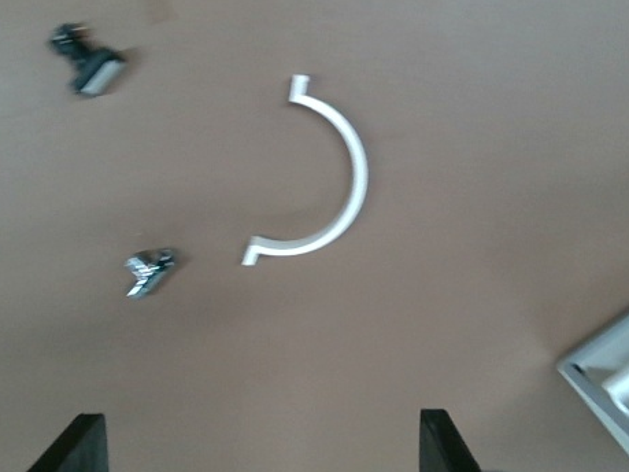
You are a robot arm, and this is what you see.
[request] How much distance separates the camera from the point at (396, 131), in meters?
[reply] Around 0.529 m.
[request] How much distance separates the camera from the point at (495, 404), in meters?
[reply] Around 0.617 m.
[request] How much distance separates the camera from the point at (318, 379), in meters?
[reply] Around 0.600 m.
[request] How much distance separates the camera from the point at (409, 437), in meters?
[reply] Around 0.625 m.
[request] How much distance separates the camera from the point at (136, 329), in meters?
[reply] Around 0.575 m.
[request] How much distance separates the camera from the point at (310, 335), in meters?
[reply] Around 0.585 m.
